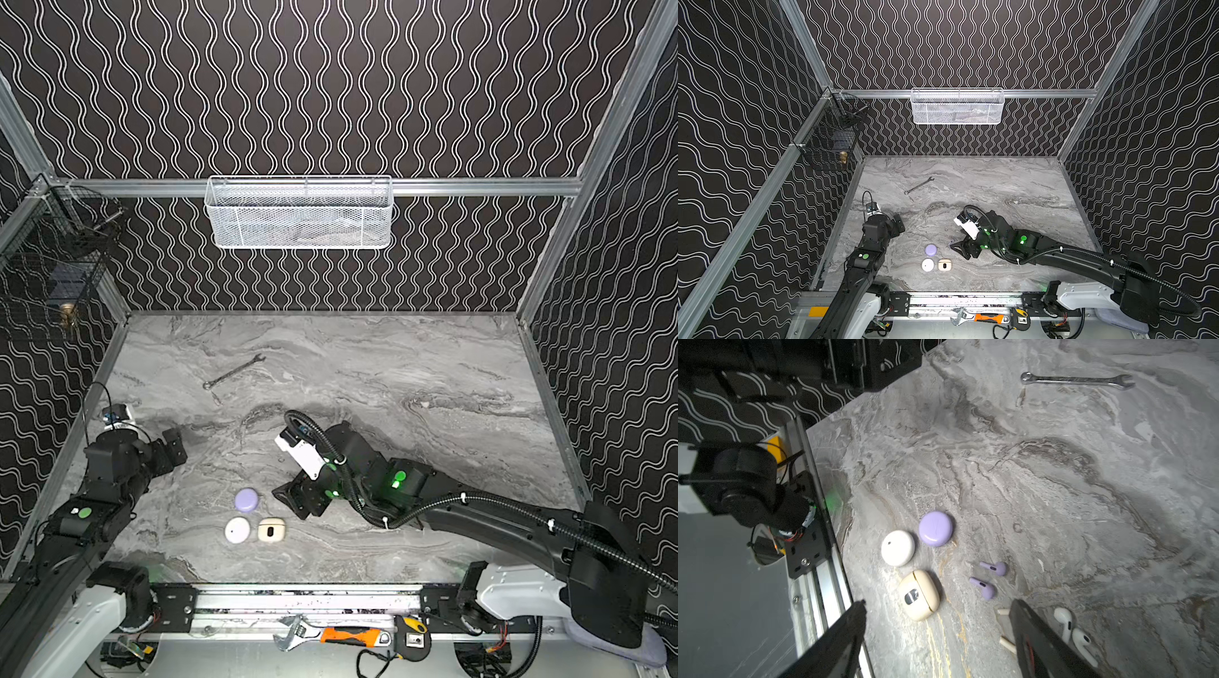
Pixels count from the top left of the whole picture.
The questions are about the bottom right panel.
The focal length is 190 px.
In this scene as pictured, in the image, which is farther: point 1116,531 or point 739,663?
point 739,663

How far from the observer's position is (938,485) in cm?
32.0

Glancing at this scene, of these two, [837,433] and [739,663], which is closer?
[739,663]

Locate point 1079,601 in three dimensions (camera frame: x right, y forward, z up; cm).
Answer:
(16.0, 21.4, -10.4)

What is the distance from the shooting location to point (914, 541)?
0.946ft

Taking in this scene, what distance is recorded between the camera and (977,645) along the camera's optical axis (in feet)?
0.717

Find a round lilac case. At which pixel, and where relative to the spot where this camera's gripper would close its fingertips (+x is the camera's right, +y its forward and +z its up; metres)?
[935,528], offset (-0.004, 0.173, 0.017)

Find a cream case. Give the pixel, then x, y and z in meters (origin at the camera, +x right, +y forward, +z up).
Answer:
[920, 594], at (-0.023, 0.233, -0.104)

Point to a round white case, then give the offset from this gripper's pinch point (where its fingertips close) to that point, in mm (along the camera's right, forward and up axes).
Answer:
(898, 547), offset (-57, 174, -8)

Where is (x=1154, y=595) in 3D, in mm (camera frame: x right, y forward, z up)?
(231, 202, -92)

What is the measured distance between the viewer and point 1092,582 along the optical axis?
0.218 m

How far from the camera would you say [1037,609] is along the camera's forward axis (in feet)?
0.721

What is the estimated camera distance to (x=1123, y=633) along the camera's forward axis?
0.196 m

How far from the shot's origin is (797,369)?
0.574 ft

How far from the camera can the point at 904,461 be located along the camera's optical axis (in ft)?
1.176

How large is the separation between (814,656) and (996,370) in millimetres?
491

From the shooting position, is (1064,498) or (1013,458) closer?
(1064,498)

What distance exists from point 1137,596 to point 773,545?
1.737 ft

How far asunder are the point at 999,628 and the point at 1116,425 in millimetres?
328

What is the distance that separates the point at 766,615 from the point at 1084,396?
61.2 centimetres
